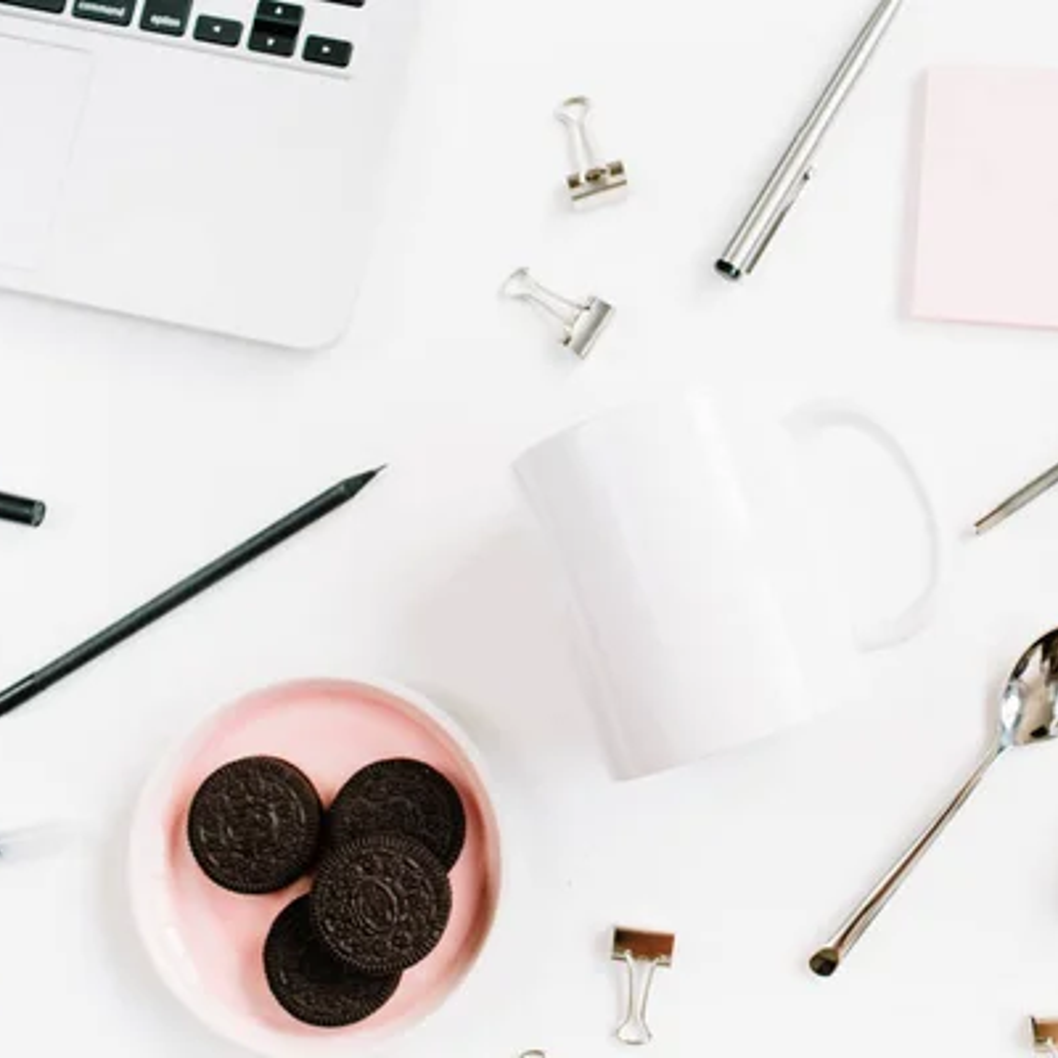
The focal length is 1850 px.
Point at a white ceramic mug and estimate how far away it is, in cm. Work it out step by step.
Position in the image: (707, 575)
Endpoints: (628, 411), (781, 728)
Span in the image = √((781 - 628)² + (728 - 411)²) = 352 px
Real span ≈ 9.3 cm
Distance = focal length · real span / span in the image = 1850 · 9.3 / 352 = 48.9 cm
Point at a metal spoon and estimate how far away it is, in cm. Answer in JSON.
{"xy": [1022, 723], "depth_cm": 54.3}
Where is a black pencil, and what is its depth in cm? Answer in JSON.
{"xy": [178, 596], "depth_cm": 54.7}
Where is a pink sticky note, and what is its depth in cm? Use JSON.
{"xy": [1051, 199], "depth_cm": 54.6}
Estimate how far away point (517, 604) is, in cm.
55.2
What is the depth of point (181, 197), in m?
0.54
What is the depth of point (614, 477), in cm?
48.2
